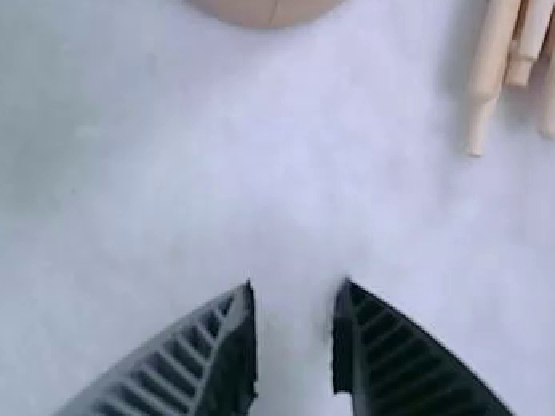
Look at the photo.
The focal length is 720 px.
Measured from the camera, the point at (199, 23) is 16.0 cm away.
Comparing the point at (211, 202) and the point at (394, 316), the more distant object is the point at (211, 202).
The actual distance between the point at (386, 68) and the point at (227, 64) is close to 3.5 cm.
The image puts the point at (386, 68) at a depth of 15.1 cm.
By my estimate, the point at (227, 64) is 15.8 cm from the camera.
Looking through the camera, the point at (91, 176) is about 16.1 cm away.
The scene depth at the point at (51, 119) is 16.5 cm.
